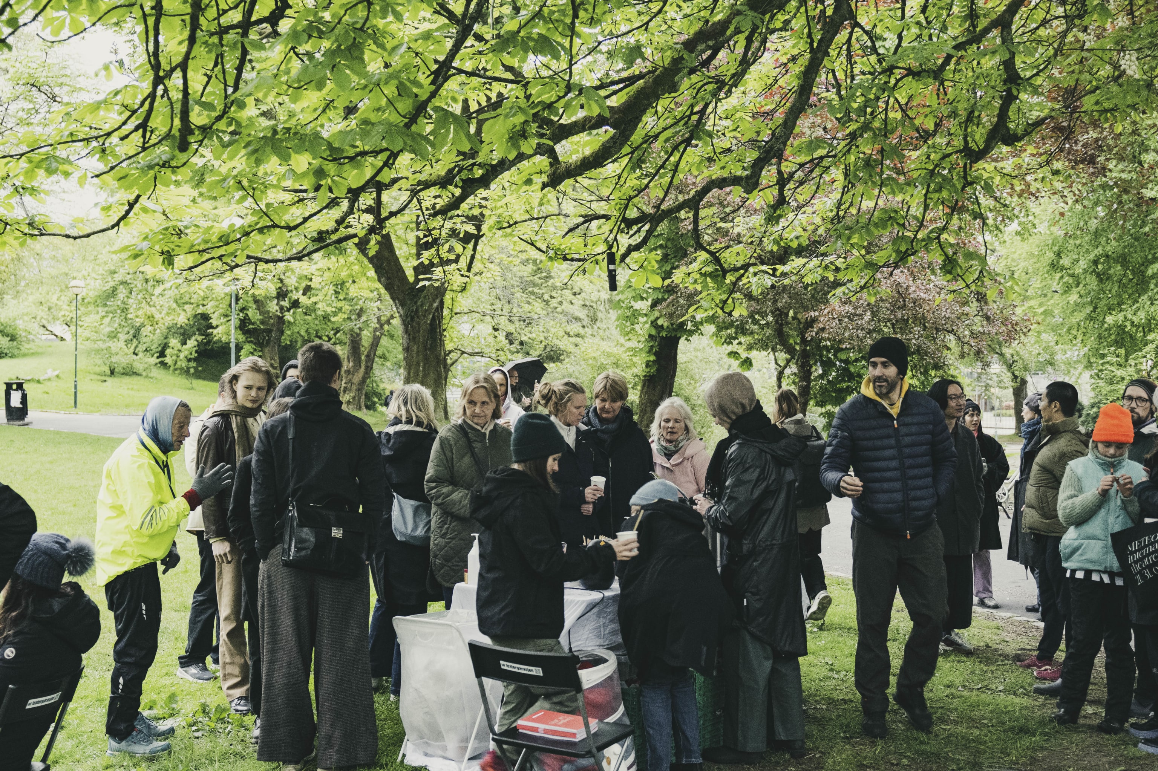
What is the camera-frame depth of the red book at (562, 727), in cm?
411.7
